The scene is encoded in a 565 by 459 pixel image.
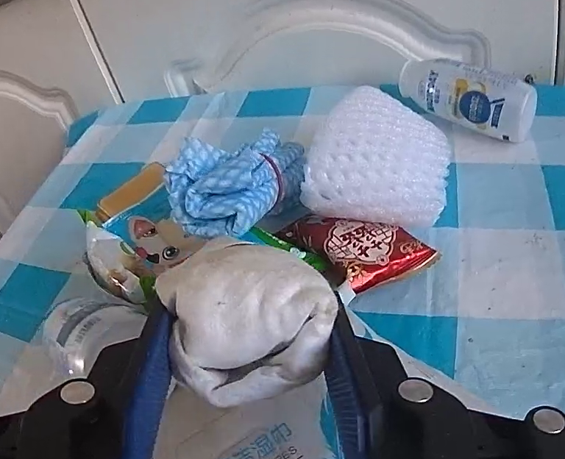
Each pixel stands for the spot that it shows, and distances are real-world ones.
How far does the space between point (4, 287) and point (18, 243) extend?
0.143 ft

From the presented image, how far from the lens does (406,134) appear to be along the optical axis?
0.684ft

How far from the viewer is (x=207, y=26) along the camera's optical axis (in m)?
0.348

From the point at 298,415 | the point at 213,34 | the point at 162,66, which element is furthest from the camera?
the point at 162,66

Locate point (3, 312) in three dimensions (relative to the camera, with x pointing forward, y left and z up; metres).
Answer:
(0.252, 0.180, -0.058)

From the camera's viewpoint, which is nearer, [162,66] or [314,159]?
[314,159]

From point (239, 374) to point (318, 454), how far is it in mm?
46

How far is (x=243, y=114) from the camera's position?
357mm

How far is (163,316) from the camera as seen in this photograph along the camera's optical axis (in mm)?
112

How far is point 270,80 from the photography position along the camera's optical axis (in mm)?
376

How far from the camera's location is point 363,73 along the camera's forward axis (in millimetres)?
352

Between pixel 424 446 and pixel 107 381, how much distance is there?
6.2cm

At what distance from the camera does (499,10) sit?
0.284 m

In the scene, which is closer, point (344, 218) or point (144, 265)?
point (144, 265)

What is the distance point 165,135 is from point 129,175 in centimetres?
5.1

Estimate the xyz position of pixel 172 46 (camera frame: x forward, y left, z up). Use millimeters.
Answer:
(369, 96, 161)

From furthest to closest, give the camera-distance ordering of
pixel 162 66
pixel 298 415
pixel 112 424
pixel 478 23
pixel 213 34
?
pixel 162 66
pixel 213 34
pixel 478 23
pixel 298 415
pixel 112 424

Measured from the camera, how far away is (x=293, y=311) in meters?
0.110

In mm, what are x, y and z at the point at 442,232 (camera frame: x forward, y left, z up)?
(233, -86, -2)

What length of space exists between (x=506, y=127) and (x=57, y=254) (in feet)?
0.998

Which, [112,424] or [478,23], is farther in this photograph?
[478,23]

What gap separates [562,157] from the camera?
0.818 feet

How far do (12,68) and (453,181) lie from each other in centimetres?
45.9
